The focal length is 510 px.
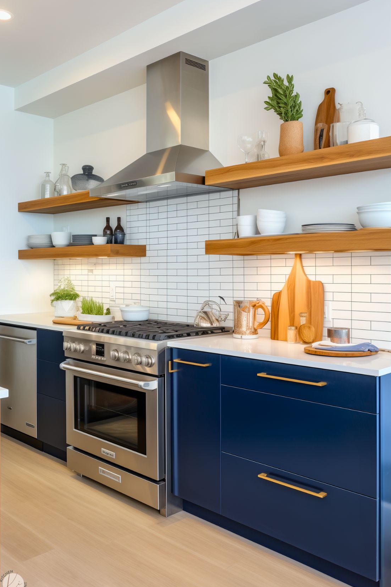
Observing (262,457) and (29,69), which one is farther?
(29,69)

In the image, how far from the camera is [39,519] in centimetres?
277

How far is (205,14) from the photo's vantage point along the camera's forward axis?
2908mm

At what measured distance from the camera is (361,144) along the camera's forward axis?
233 centimetres

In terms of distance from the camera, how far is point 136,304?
4055 mm

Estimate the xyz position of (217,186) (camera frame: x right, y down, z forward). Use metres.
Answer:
(0.14, -0.67, 3.18)

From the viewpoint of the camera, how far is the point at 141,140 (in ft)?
13.0

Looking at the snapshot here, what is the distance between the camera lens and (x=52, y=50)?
3762mm

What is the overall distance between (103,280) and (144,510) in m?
2.06

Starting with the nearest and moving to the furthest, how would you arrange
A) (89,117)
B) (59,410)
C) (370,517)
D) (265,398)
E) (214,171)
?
(370,517) → (265,398) → (214,171) → (59,410) → (89,117)

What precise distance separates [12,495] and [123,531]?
841 mm

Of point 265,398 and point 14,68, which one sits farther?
point 14,68

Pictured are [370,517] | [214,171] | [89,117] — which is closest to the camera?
[370,517]

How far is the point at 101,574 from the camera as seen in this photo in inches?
89.5

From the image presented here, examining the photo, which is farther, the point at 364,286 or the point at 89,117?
the point at 89,117

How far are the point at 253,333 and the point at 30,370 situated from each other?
1.90 m

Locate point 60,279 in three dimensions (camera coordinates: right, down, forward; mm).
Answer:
(-1305, -140, 4892)

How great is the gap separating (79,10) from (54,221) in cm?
222

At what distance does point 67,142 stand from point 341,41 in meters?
2.86

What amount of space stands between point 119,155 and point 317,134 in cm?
200

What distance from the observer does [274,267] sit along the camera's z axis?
309 centimetres

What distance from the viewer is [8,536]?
2585 mm

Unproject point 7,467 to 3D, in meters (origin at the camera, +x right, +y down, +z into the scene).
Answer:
(-1.32, 1.21, 3.54)
